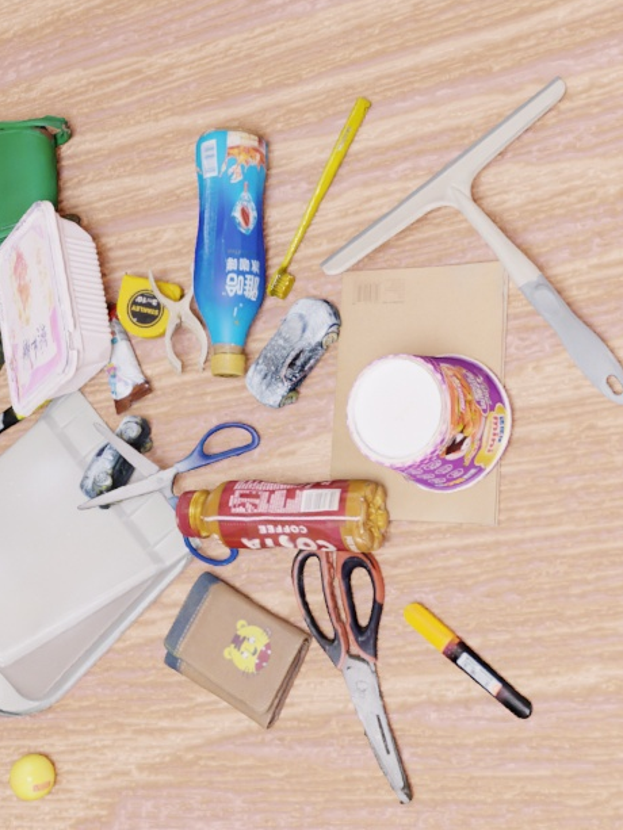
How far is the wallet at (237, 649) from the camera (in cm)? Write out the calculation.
Edges: (178, 613), (292, 684)
Real size: about 11.4 cm
Size in the image = sqrt((292 - 178)^2 + (684 - 613)^2) = 134 px
Focal length: about 1240 px
Depth = focal length * real size / size in the image = 1240 * 11.4 / 134 = 105.5 cm
